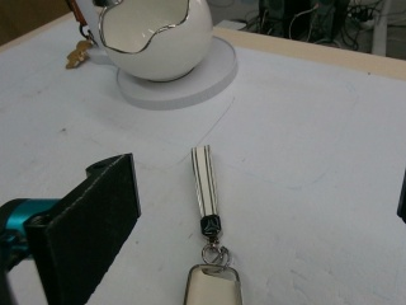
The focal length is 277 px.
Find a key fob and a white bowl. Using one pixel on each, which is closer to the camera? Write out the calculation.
Key fob: at (213, 289), depth ≈ 18.3 cm
White bowl: at (155, 35), depth ≈ 28.1 cm
Depths: 18.3 < 28.1
Closer: key fob
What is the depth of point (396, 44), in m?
1.571
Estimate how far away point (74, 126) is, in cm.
33.3
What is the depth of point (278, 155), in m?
0.272
